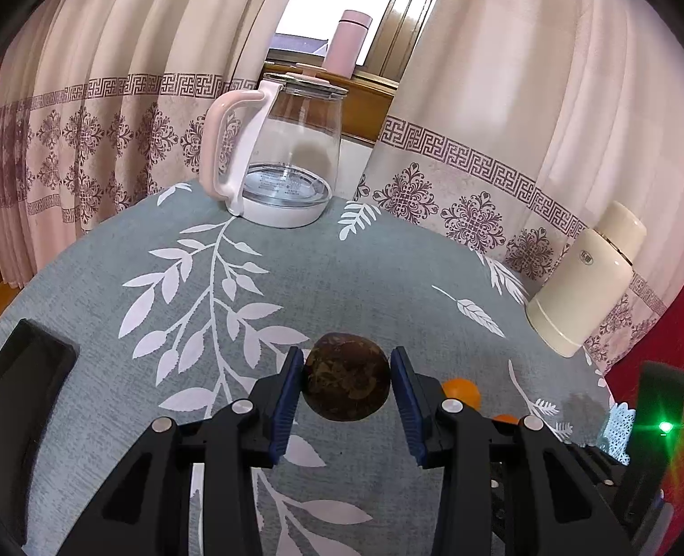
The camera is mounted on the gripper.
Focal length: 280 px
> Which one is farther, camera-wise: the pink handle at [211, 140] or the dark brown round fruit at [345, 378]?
the pink handle
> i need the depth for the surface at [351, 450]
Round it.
around 6 in
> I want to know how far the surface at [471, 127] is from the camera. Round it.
around 16 in
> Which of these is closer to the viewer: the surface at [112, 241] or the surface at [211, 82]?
the surface at [112, 241]
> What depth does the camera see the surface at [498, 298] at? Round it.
around 15 in
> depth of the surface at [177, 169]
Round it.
around 19 in
